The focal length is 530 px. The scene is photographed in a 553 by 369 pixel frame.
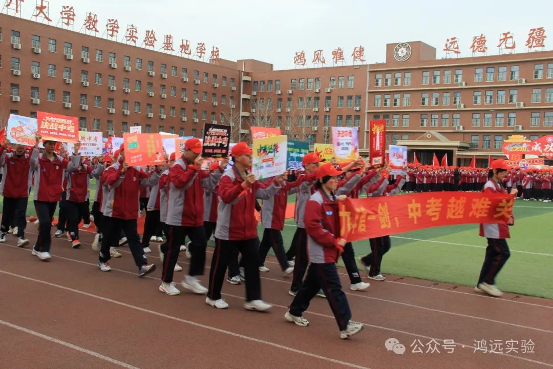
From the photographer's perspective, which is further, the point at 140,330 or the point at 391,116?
the point at 391,116

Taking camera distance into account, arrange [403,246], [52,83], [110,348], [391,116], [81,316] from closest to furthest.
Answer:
[110,348] → [81,316] → [403,246] → [52,83] → [391,116]

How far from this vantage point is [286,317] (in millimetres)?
5824

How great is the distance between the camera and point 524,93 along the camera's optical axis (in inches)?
2234

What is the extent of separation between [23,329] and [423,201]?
529 cm

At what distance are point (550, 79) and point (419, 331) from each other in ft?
189

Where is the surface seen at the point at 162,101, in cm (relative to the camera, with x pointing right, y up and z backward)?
(-1381, 1002, -6456)

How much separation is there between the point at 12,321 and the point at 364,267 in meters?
5.30

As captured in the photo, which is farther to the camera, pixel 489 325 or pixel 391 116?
pixel 391 116

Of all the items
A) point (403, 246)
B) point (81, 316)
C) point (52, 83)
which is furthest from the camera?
point (52, 83)

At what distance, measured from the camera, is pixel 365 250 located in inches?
441

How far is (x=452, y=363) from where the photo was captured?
4.81 meters

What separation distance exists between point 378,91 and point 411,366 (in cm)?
6326

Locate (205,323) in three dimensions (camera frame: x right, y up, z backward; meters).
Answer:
(-0.76, -1.49, -5.70)

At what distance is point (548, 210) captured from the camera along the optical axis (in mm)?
22797

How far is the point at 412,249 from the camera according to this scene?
11.4 metres

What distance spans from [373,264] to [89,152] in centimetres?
696

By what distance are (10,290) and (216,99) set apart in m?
65.9

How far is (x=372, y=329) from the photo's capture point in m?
5.72

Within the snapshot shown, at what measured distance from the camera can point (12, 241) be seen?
10625mm

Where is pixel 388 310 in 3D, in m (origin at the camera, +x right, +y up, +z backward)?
(1.37, -1.54, -6.50)

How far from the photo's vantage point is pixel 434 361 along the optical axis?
484cm

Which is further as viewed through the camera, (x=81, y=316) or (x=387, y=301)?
(x=387, y=301)
